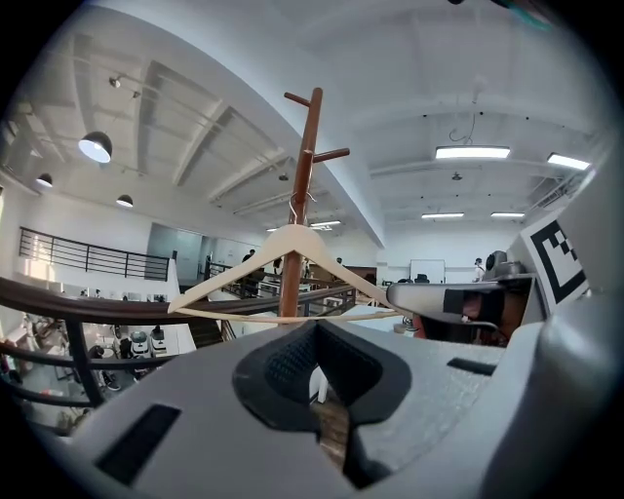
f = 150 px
Is the rack located at (300, 185) at less than 0.2 m from the camera? Return a boolean. False
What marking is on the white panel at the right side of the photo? It has a black-and-white square pattern that looks like a fiducial marker.
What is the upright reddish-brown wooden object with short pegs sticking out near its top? A coat stand
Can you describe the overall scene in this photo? A wide-angle view from a gripper shows a pale clothes hanger on a wooden stand in front of it. Behind is a large, bright indoor space with white walls, a high white ceiling with lights, and dark railings. A lower floor with various equipment can be seen on the left.
